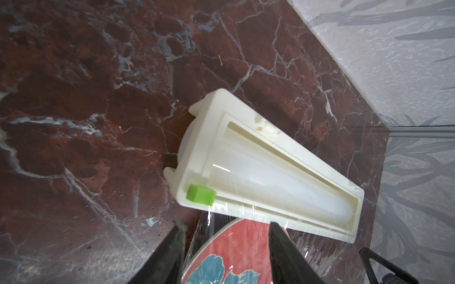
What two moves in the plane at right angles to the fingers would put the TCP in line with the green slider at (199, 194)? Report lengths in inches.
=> 0.8 inches to the left, 0.2 inches up
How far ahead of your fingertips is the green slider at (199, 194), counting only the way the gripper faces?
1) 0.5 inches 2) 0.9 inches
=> 2
